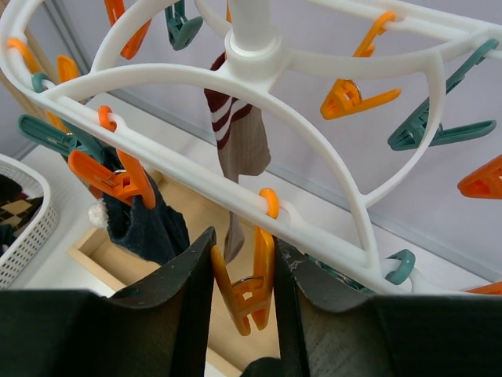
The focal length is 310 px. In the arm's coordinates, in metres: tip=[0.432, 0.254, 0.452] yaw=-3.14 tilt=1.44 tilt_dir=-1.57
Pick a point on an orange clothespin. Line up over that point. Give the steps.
Orange clothespin: pixel (259, 284)
Where the gripper would land: (243, 232)
Offset right in the picture ≈ 0.008 m
Offset up in the picture ≈ -0.025 m
Picture right, in the arm's axes = (cos(yaw), sin(yaw)) = (cos(-3.14), sin(-3.14)) = (-1.000, -0.002)
Picture up, in the arm's axes = (-sin(yaw), cos(yaw)) = (0.002, -1.000)
Move = offset right × picture right + offset up × picture up = 0.008 × (-1.000, -0.002) + (-0.025) × (0.002, -1.000) = (-0.008, 0.025) m
Goal = tip + move = (0.432, 0.254) + (-0.008, 0.025) = (0.424, 0.279) m
Distance to move = √((-0.008)² + 0.025²) = 0.026 m
Lined up already (within 0.02 m)? 0.026 ≥ 0.02, so no
